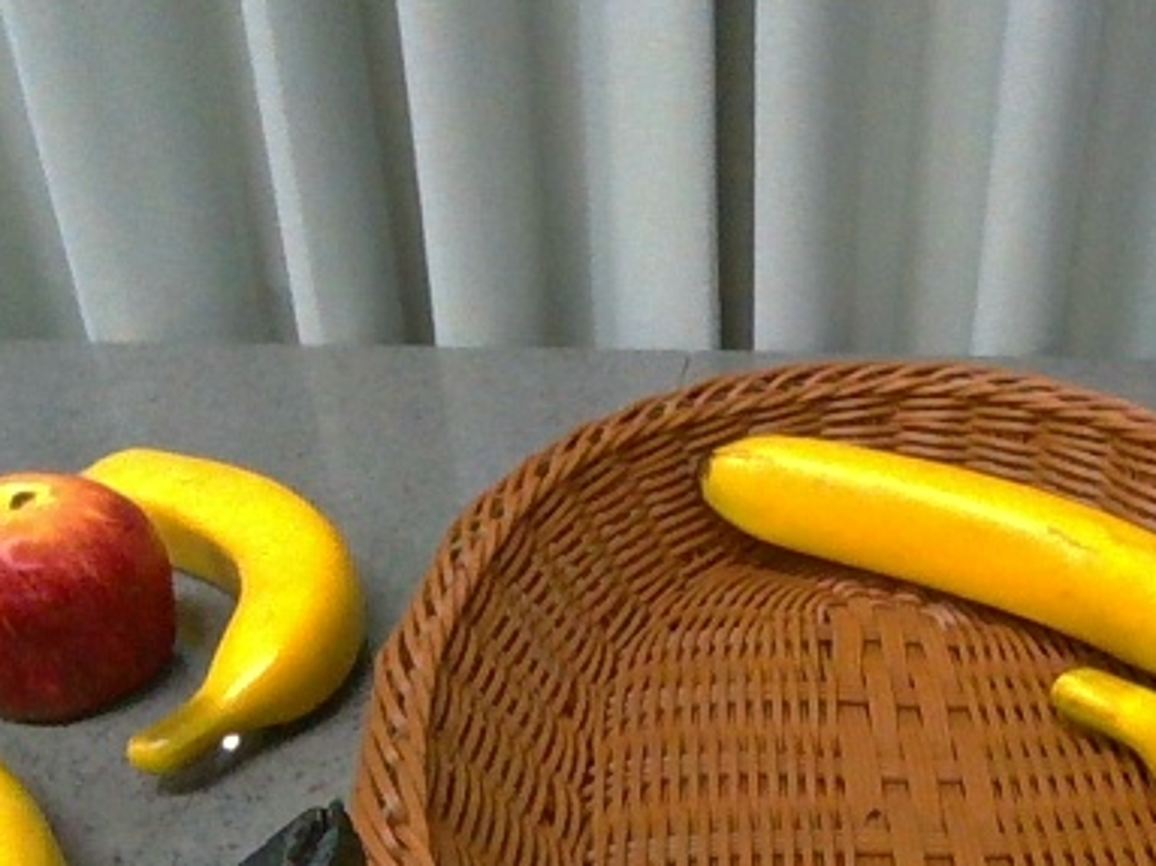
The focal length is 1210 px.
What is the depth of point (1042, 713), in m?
0.345
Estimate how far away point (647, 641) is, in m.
0.378
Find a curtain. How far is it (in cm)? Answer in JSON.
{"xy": [653, 61], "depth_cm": 57.3}
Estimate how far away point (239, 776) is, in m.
0.340
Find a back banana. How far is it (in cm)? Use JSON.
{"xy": [970, 544], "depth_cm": 37.1}
